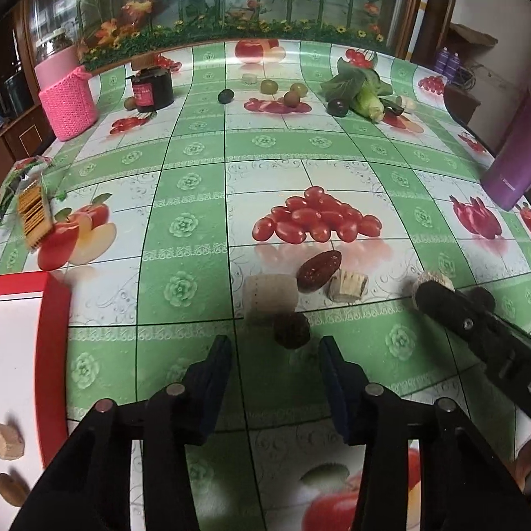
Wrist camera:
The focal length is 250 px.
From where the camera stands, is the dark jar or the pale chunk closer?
the pale chunk
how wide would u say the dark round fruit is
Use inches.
around 0.8 in
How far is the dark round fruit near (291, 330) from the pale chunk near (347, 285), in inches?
around 1.5 in
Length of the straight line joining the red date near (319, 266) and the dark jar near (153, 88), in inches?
around 12.5 in
